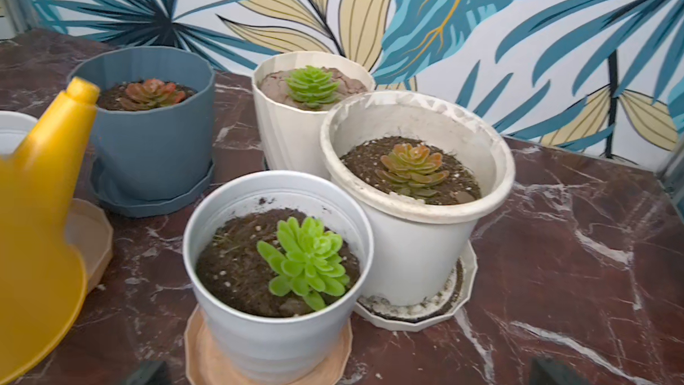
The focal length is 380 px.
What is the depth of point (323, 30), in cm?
63.4
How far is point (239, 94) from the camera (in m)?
0.628
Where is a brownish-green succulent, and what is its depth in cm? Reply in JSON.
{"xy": [151, 94], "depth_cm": 39.5}
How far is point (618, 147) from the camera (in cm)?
63.1
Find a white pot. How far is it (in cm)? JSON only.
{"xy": [275, 348], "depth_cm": 23.6}
